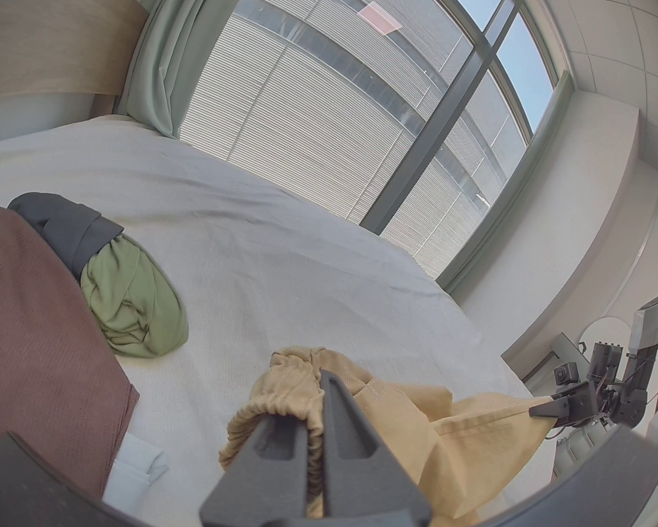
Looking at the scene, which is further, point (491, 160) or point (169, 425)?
point (491, 160)

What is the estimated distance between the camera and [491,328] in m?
1.617

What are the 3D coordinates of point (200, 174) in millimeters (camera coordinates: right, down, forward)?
(-388, -271, 578)

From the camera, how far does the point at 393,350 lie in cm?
41.8

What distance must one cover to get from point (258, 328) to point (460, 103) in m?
1.690

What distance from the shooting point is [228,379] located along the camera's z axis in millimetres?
198

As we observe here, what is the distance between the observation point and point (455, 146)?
1345 millimetres

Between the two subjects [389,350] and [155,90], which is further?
[155,90]

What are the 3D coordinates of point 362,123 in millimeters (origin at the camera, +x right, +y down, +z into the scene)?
(207, -813, 1156)

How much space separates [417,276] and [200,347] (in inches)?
43.41

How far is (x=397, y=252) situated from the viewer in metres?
1.390

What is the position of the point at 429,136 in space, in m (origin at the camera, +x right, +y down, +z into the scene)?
(0.670, -0.818, 1.264)

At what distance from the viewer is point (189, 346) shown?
198 millimetres

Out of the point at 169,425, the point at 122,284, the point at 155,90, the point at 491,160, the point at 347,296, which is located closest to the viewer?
the point at 169,425

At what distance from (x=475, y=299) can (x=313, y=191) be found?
1.672 meters

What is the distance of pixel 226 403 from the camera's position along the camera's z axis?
177mm

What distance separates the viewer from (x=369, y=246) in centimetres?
105.8

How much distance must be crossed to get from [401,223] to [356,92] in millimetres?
913

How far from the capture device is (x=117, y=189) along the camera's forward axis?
28.6 centimetres

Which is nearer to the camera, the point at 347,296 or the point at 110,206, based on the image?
the point at 110,206

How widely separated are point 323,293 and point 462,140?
161.6 centimetres

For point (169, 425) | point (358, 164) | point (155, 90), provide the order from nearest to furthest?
point (169, 425) → point (155, 90) → point (358, 164)

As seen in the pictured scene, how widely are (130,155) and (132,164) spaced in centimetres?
6.7
